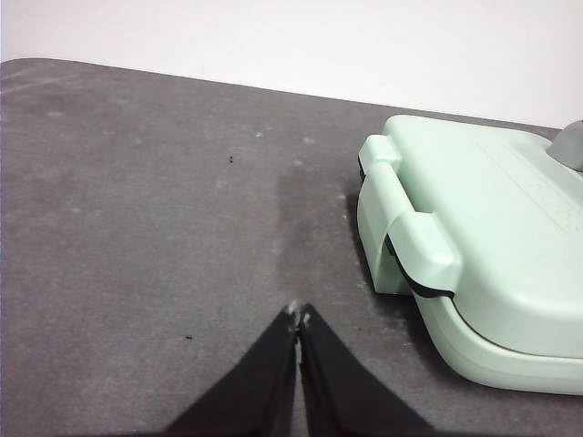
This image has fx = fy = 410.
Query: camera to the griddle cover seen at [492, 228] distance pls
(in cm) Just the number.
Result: 23.8
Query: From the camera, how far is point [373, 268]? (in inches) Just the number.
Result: 11.8
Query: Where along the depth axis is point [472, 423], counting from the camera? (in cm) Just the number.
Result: 23.2
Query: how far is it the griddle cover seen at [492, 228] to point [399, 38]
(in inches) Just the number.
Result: 20.4
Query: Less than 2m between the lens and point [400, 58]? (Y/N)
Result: Y.
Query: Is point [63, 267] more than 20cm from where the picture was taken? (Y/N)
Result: Y.
